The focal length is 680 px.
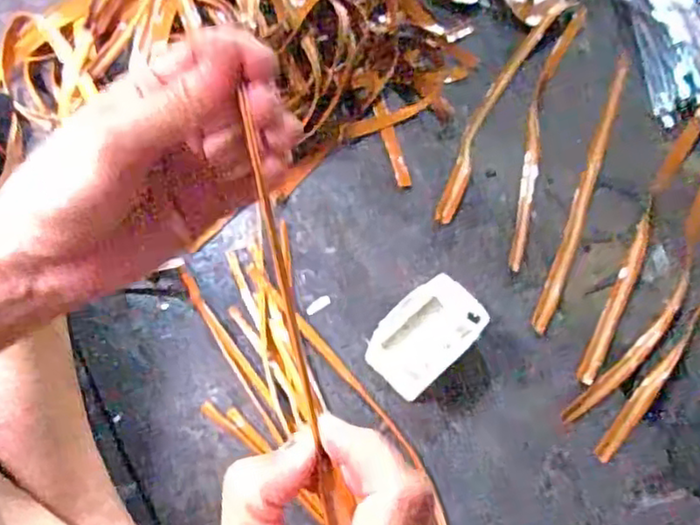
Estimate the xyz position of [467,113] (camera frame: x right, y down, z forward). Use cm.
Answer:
(14.0, -17.7, 82.0)

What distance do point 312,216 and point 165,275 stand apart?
6.44 inches

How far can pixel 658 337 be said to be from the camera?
71.3 cm

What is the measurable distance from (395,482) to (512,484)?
0.422m

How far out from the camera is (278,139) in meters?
0.258

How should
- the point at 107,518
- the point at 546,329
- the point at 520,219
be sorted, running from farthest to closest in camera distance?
the point at 520,219
the point at 546,329
the point at 107,518

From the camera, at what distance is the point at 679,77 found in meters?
0.904

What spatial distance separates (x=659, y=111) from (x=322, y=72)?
1.449 ft

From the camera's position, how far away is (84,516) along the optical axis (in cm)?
49.5

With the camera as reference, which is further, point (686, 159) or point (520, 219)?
point (686, 159)

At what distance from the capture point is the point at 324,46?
74.0 centimetres

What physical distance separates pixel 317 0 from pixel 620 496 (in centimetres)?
57.7

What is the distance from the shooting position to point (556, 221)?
0.758 meters

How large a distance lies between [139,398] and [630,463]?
17.51 inches

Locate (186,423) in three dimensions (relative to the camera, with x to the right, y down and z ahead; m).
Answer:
(-0.146, 0.143, 0.591)

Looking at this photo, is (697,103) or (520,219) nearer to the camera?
(520,219)

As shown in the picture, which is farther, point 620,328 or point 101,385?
point 620,328

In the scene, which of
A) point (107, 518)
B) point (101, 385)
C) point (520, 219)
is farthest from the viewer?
point (520, 219)

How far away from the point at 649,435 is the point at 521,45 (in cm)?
52.5

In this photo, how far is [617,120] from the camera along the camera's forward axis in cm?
87.9

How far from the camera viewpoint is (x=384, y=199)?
0.724m

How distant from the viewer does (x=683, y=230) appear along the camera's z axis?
81.9 cm

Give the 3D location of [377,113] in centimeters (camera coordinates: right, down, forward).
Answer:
(3.0, -16.5, 76.0)
